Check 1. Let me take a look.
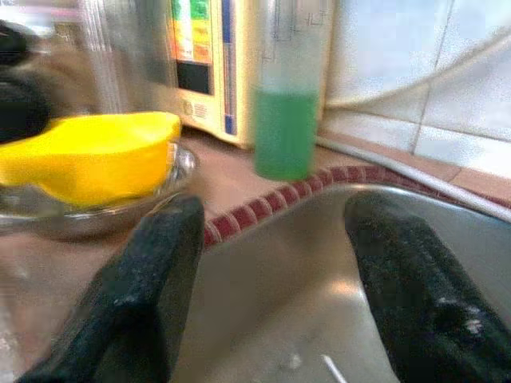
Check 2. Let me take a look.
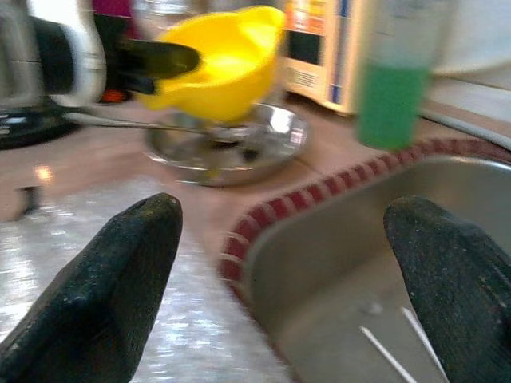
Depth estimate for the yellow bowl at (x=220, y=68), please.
Roughly 299 millimetres from the viewpoint.
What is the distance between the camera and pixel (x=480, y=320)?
61 millimetres or so.
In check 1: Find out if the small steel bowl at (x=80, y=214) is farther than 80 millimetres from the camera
Yes.
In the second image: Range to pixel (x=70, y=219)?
216 millimetres or so.
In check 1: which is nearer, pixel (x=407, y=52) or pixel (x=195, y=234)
Closer: pixel (x=195, y=234)
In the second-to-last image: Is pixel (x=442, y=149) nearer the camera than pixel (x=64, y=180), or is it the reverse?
The closer one is pixel (x=64, y=180).
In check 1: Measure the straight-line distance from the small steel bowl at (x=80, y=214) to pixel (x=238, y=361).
184 millimetres or so.
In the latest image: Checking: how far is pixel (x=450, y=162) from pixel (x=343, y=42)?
Roughly 168 millimetres.
